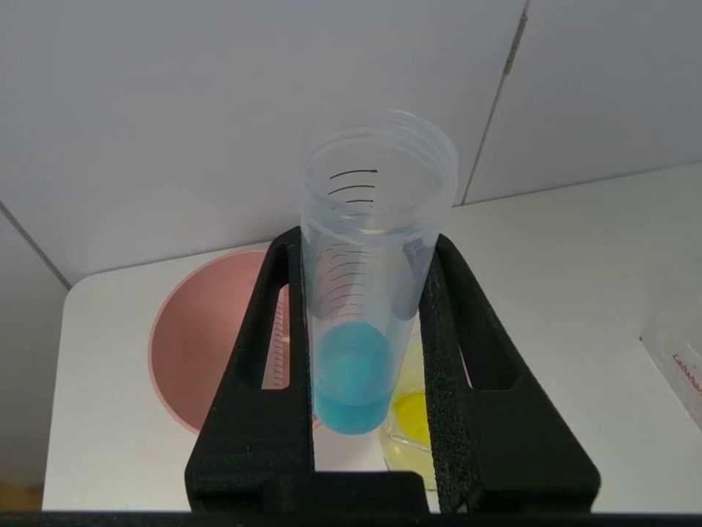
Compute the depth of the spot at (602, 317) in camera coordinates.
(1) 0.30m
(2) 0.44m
2
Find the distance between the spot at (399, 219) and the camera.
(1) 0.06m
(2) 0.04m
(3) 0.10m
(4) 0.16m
3
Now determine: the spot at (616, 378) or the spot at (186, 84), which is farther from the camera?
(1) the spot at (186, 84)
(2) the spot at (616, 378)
2
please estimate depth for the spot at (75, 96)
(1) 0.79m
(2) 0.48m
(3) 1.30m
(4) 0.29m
4
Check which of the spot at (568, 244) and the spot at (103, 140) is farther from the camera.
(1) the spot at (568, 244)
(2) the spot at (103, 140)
1
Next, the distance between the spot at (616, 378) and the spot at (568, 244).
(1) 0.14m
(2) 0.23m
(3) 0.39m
1
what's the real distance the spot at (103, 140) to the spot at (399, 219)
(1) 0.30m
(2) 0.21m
1
